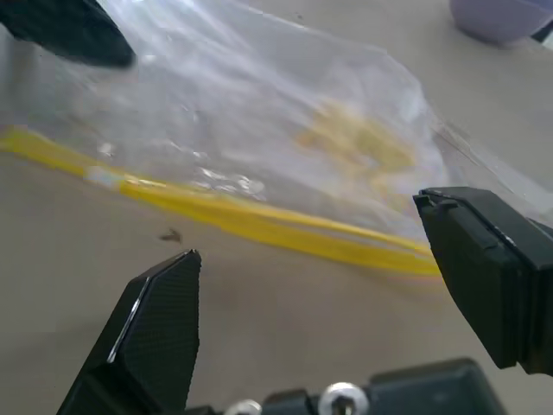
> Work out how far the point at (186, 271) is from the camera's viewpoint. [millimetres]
I'd say 95 mm.
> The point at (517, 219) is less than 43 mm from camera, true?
No
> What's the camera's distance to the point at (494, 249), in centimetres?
6.4 cm.
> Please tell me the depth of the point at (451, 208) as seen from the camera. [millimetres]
It's about 77 mm away.
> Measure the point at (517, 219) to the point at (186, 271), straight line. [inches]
Straight line: 3.1 in.
